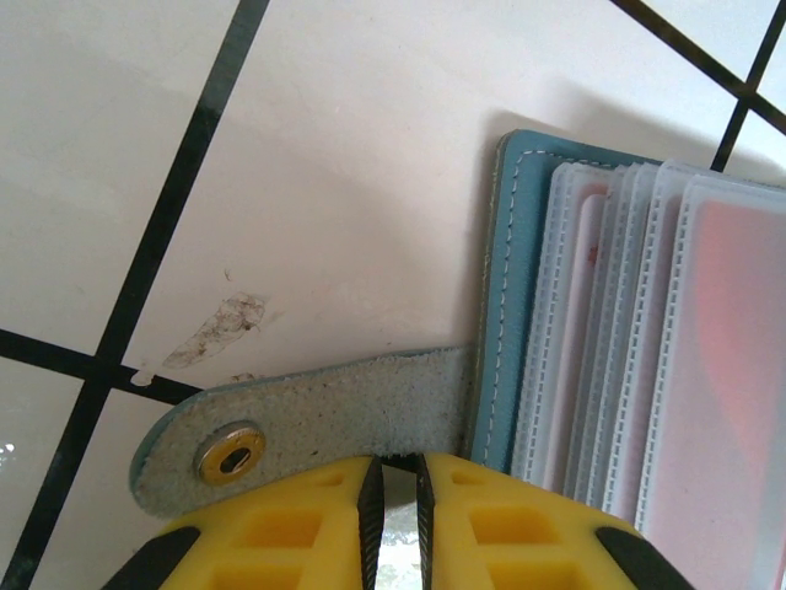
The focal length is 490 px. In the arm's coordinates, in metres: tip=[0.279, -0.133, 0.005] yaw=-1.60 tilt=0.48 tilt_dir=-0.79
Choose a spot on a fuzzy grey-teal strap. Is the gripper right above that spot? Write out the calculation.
Fuzzy grey-teal strap: pixel (332, 412)
Going straight down, the gripper lands at: (398, 475)
Gap right in the picture ≈ -0.013 m
Gap up in the picture ≈ 0.015 m
Picture right, in the arm's axes = (cos(yaw), sin(yaw)) = (cos(-1.60), sin(-1.60)) = (-0.029, -1.000)
Picture up, in the arm's axes = (-sin(yaw), cos(yaw)) = (1.000, -0.029)
Move = gap right × picture right + gap up × picture up = -0.013 × (-0.029, -1.000) + 0.015 × (1.000, -0.029) = (0.015, 0.013) m
New position = tip + move = (0.279, -0.133) + (0.015, 0.013) = (0.294, -0.120) m
Length of the move = √(0.015² + 0.013²) = 0.01985 m
Lined up (within 0.02 m)? 0.01985 < 0.02, so yes
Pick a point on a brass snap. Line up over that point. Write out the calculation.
Brass snap: pixel (231, 452)
Going straight down, the gripper lands at: (398, 475)
Gap right in the picture ≈ -0.030 m
Gap up in the picture ≈ 0.010 m
Picture right, in the arm's axes = (cos(yaw), sin(yaw)) = (cos(-1.60), sin(-1.60)) = (-0.029, -1.000)
Picture up, in the arm's axes = (-sin(yaw), cos(yaw)) = (1.000, -0.029)
Move = gap right × picture right + gap up × picture up = -0.030 × (-0.029, -1.000) + 0.010 × (1.000, -0.029) = (0.011, 0.030) m
New position = tip + move = (0.279, -0.133) + (0.011, 0.030) = (0.290, -0.103) m
Length of the move = √(0.011² + 0.030²) = 0.032 m
Lined up before the move (within 0.02 m)? 0.032 ≥ 0.02, so no
